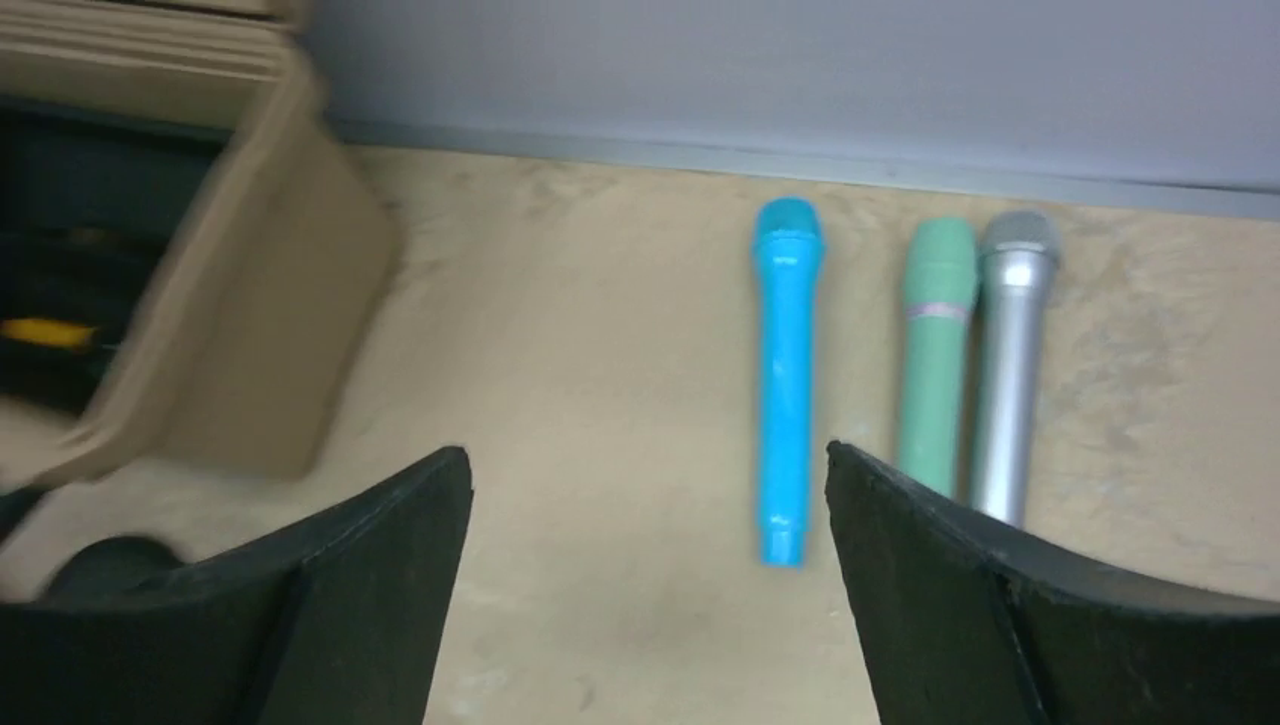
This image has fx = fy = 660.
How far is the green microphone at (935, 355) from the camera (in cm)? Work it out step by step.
Physical span ~ 3.4 cm
Edge pixels: (904, 352), (964, 359)
Apparent span = sqrt((964 - 904)**2 + (359 - 352)**2) = 60 px
Distance from the camera = focal length * physical span / apparent span = 660 * 3.4 / 60 = 37.4 cm
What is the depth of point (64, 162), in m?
0.461
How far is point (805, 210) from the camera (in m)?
0.421
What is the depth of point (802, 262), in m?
0.405
